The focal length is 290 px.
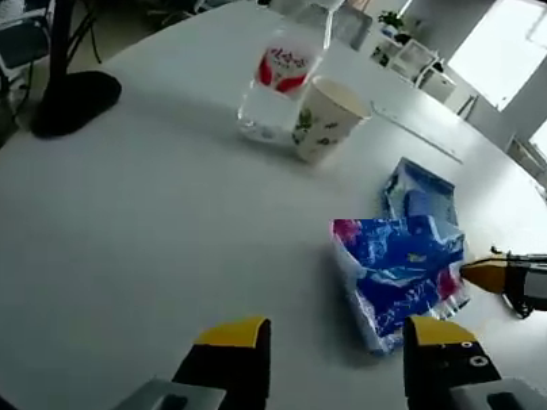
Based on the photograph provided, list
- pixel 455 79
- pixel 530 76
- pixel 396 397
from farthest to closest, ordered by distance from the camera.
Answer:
pixel 455 79
pixel 530 76
pixel 396 397

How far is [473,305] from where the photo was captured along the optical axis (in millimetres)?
254

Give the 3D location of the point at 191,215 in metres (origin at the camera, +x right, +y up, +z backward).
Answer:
(-0.062, -0.008, -0.209)

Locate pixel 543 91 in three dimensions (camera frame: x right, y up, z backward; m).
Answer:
(2.791, 1.241, -1.831)

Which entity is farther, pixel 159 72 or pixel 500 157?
pixel 500 157

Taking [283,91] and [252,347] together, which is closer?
[252,347]

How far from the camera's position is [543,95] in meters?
1.83

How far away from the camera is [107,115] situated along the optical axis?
0.778 feet

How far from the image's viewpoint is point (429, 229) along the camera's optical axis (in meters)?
0.23

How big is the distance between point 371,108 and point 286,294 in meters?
0.46

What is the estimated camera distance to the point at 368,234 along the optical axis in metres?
0.21

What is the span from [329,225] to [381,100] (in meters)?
0.48

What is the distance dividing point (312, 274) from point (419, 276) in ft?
0.27

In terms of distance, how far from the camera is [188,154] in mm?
250

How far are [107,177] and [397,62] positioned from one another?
3468 millimetres

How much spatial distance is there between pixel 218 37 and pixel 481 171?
74.1cm

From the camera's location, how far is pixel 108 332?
133 millimetres

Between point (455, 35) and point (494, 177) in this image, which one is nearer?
point (494, 177)

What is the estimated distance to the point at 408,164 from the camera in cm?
37.3

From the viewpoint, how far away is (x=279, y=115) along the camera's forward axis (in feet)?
0.92

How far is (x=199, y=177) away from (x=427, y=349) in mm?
207

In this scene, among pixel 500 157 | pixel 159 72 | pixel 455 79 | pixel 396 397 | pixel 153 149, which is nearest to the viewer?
pixel 396 397

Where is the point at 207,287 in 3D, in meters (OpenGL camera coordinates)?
(-0.044, -0.053, -0.178)
